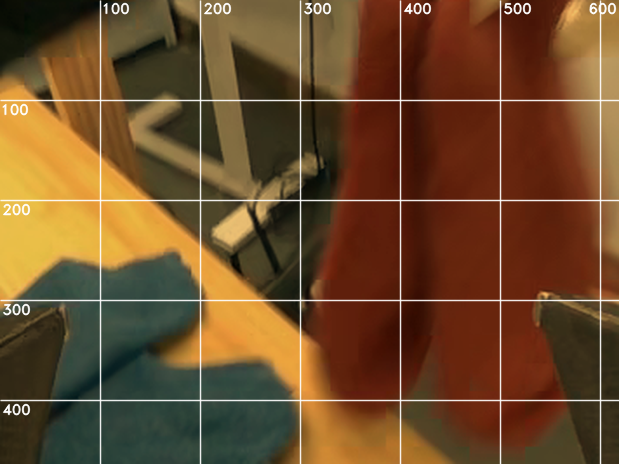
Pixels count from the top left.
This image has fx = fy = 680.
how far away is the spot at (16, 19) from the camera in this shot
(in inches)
3.5 inches

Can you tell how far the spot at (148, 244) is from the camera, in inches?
15.1 inches

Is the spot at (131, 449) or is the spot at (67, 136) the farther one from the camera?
the spot at (67, 136)

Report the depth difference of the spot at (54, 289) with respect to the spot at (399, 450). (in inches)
2.7 inches

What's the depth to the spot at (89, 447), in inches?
10.8 inches

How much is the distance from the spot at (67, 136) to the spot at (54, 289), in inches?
6.2 inches

